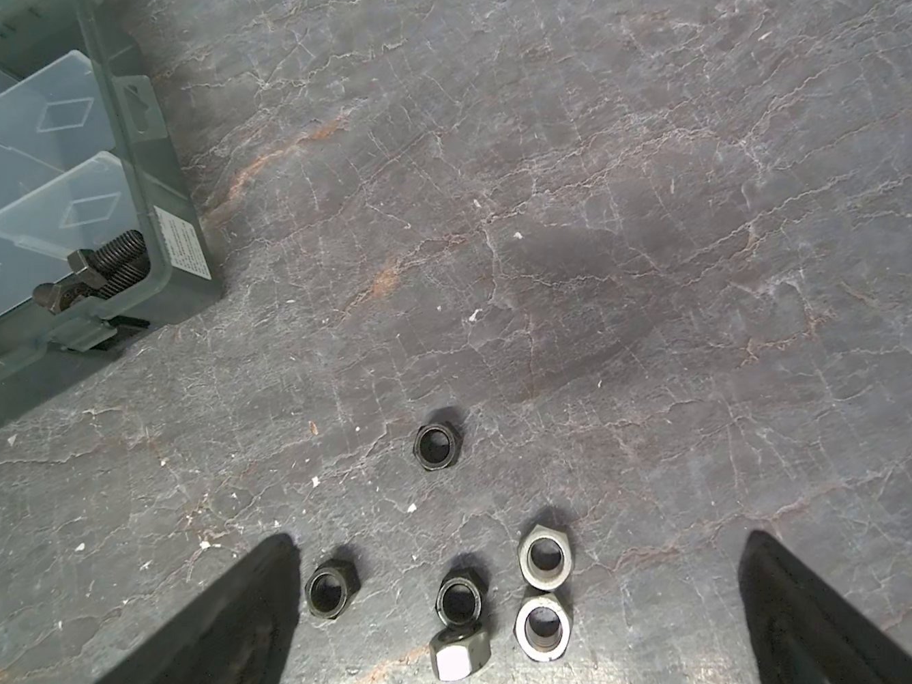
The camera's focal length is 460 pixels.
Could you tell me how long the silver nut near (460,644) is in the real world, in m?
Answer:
0.024 m
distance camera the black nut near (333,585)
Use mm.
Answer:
220 mm
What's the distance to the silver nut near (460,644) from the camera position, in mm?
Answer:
191 mm
